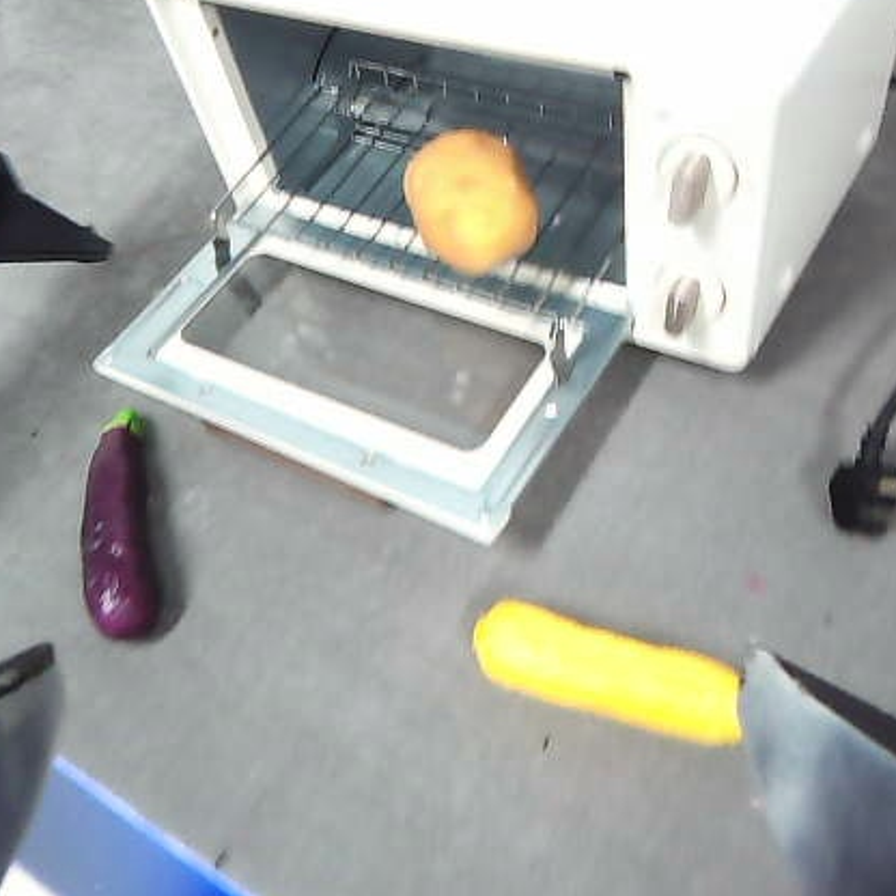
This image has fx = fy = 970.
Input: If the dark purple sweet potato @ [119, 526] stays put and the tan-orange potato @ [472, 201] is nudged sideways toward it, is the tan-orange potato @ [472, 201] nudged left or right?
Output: Left.
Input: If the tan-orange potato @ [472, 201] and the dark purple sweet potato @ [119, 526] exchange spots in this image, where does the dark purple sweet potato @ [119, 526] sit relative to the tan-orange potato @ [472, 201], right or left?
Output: Right.
